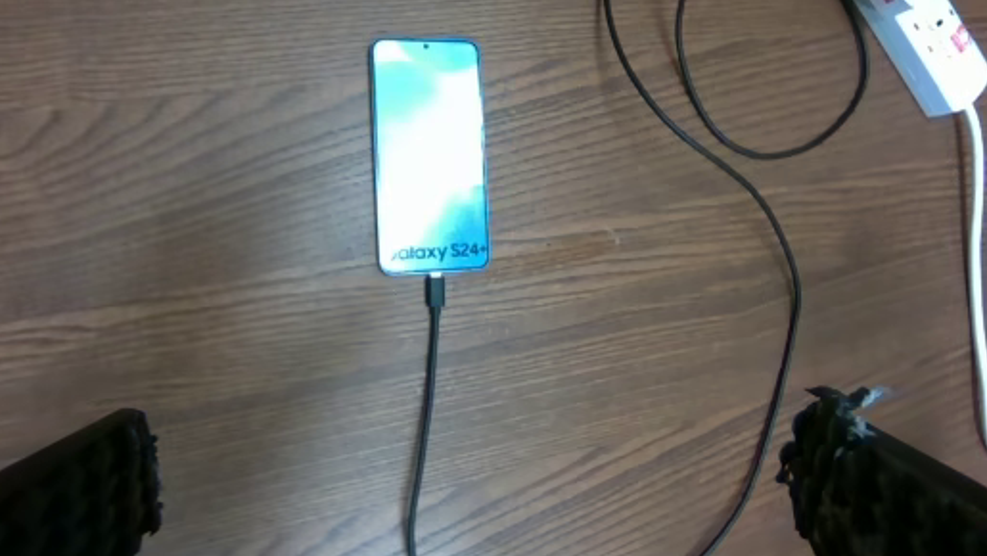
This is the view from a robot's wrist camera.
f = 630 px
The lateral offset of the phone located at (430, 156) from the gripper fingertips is 1.7 centimeters left.
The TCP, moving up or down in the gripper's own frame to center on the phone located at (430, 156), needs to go 7.2 centimeters down.
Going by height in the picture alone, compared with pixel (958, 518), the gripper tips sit higher.
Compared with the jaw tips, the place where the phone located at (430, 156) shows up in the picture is higher.
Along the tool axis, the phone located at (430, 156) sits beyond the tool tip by 32.7 centimeters.
